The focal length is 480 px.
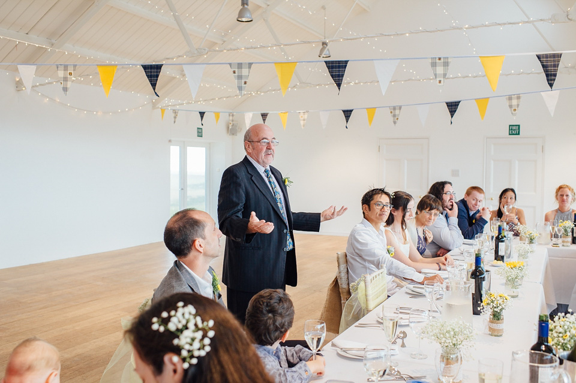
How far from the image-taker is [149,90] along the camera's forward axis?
9.98 metres

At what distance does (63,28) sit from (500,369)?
24.8ft

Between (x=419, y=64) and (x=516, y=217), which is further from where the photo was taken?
(x=419, y=64)

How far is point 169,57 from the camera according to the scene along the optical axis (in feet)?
29.6

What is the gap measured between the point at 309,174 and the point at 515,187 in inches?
181

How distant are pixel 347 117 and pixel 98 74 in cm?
465

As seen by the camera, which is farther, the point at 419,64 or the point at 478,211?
the point at 419,64

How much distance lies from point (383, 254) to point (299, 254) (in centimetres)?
561

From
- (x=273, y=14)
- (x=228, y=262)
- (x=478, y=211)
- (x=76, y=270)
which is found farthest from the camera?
(x=273, y=14)

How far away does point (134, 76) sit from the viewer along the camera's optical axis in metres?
9.24

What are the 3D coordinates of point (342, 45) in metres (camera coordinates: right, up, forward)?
(1.24, 3.32, 11.02)

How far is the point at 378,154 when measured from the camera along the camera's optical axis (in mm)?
10969

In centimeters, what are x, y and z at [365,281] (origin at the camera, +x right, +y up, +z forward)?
(42, -49, 263)

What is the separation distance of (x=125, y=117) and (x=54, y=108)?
1521 millimetres

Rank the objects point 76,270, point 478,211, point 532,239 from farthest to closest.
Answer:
point 76,270 > point 478,211 > point 532,239

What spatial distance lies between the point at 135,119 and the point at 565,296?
8.05 metres

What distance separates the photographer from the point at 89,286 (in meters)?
6.33

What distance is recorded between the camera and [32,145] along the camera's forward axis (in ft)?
25.7

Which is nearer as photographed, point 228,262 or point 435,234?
point 228,262

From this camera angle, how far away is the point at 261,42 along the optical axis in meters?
10.0

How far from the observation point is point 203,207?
1221 centimetres

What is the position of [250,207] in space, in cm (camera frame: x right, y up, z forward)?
(-24, -10, 313)

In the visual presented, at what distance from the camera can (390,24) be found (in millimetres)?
10406
